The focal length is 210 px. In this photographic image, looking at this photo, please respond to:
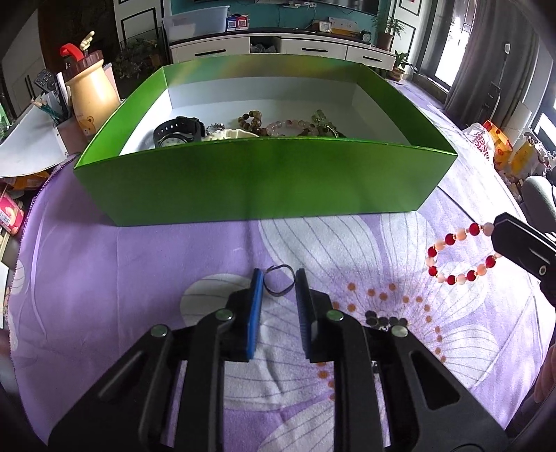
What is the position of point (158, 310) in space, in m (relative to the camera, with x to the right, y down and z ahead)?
(-0.080, 0.060, 0.118)

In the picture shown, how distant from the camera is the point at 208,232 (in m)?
0.153

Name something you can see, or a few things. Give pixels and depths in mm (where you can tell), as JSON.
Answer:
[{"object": "green box", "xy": [263, 184], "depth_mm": 128}, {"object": "ring", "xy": [278, 284]}, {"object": "bracelet", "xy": [458, 253]}]

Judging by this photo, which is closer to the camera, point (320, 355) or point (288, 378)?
point (320, 355)

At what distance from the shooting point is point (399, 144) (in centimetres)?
10.7

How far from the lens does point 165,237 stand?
14.8cm

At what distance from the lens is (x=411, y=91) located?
0.398 m

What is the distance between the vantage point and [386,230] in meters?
0.162

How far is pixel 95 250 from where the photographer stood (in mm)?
134

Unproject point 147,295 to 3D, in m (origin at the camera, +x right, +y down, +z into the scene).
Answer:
(-0.091, 0.052, 0.123)

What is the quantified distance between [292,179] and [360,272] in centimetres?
8.1

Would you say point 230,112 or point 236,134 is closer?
point 236,134

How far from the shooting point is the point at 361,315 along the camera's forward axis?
0.408 feet

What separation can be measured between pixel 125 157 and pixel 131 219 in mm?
68

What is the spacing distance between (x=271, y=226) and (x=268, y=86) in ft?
0.685

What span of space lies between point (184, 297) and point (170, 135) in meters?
0.175

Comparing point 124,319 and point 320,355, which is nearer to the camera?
point 320,355

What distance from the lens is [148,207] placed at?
13.3 centimetres
